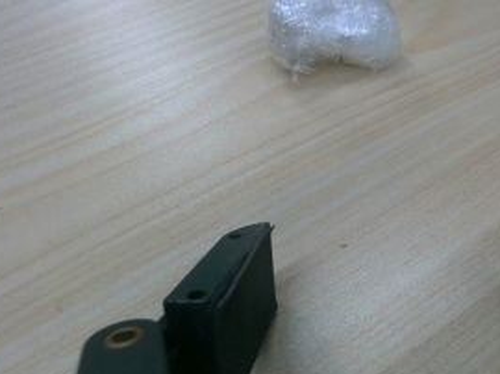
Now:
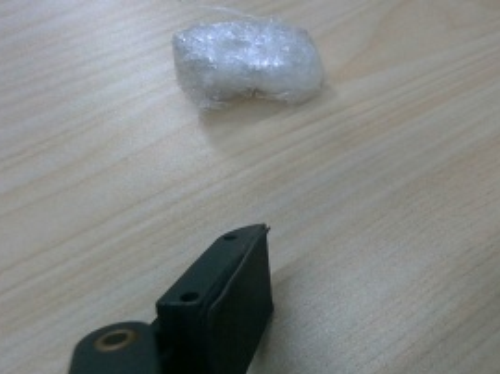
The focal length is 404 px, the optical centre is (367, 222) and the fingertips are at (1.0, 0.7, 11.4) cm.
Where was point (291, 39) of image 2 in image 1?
[378, 8]
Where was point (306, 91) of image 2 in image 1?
[389, 58]
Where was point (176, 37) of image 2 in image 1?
[273, 5]
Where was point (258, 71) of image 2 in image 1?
[347, 37]
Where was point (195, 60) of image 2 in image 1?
[291, 24]
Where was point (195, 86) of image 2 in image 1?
[289, 49]
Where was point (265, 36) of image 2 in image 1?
[354, 4]
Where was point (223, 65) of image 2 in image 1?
[316, 31]
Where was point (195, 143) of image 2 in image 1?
[284, 105]
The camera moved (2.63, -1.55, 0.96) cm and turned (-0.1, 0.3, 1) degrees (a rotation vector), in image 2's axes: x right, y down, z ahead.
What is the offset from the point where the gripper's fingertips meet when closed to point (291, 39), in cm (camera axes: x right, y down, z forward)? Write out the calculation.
In image 1: (378, 8)
Lens distortion: small
Without the rotation = (378, 8) rotated by (0.1, -0.3, -1) degrees = (372, 7)
Disparity in x = 372 - 291 = 81 px
Pixels from centre = 372 - 367 = 5 px
Depth = (focal length * move right - pixels from centre * move ahead) / disparity = (404 * 2.63 - 5 * 0.96) / 81 = (1062.52 - 4.8) / 81 = 1057.72 / 81 = 13.1 cm
Right of the camera = (x - centre x) * depth / focal length = (291 - 367) * 13.1 / 404 = -2.5 cm
Down from the camera = (y - centre y) * depth / focal length = (39 - 222) * 13.1 / 404 = -5.9 cm
Offset = (right, down, depth) - fingertips = (-2.5, -5.9, 13.1) - (1.0, 0.7, 11.4) = (-3.5, -6.6, 1.7) cm
Is that point where the fingertips would close? no
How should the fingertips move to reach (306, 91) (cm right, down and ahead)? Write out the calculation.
In image 1: (389, 58)
Lens distortion: small
Without the rotation = (389, 58) rotated by (0.1, -0.3, -1) degrees = (384, 57)
Disparity in x = 384 - 306 = 78 px
Pixels from centre = 384 - 367 = 17 px
Depth = (focal length * move right - pixels from centre * move ahead) / disparity = (404 * 2.63 - 17 * 0.96) / 78 = (1062.52 - 16.32) / 78 = 1046.2 / 78 = 13.4 cm
Right of the camera = (x - centre x) * depth / focal length = (306 - 367) * 13.4 / 404 = -2.0 cm
Down from the camera = (y - centre y) * depth / focal length = (91 - 222) * 13.4 / 404 = -4.3 cm
Offset = (right, down, depth) - fingertips = (-2.0, -4.3, 13.4) - (1.0, 0.7, 11.4) = (-3.0, -5.0, 2.0) cm
Is that point where the fingertips would close? no
